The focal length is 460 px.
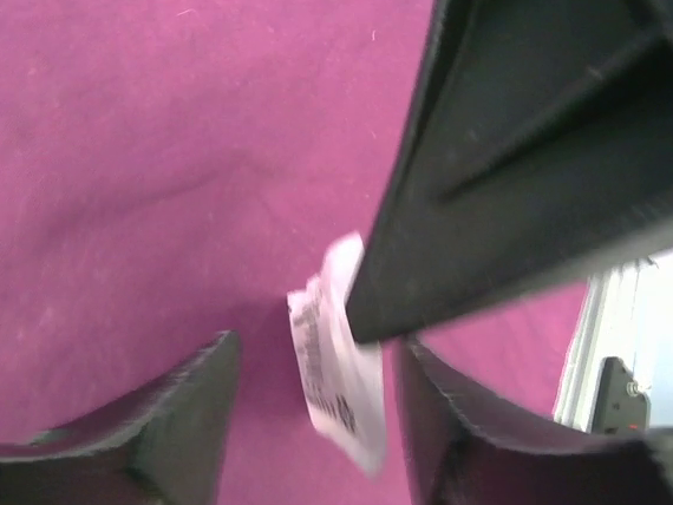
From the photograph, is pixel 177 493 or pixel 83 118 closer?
pixel 177 493

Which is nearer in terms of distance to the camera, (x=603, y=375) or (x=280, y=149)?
(x=280, y=149)

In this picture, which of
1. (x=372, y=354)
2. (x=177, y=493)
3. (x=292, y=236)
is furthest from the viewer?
(x=292, y=236)

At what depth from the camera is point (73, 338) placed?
16.9 centimetres

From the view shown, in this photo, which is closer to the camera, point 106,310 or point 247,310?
point 106,310

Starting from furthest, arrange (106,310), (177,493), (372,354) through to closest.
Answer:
1. (106,310)
2. (372,354)
3. (177,493)

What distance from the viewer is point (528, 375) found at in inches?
12.95

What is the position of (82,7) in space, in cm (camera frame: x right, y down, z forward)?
(-11.4, -10.9, 20.7)

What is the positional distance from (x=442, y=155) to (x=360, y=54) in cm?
25.5

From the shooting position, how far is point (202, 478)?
0.344 ft

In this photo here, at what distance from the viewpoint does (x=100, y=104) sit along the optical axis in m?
0.20

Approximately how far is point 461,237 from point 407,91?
10.97 inches

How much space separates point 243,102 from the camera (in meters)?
0.25

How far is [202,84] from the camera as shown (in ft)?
0.77

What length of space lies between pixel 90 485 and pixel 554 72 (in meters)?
0.09

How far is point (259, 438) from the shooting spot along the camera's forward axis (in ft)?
0.66

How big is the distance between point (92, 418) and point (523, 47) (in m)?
0.10

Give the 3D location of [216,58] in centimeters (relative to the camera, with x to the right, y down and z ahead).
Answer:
(-6.3, -10.2, 24.4)

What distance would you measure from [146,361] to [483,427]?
14.7 cm

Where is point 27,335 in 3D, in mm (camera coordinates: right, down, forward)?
(-109, 29, 161)

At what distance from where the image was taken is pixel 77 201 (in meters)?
0.18

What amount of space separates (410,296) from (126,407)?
60mm

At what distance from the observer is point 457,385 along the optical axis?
0.321ft
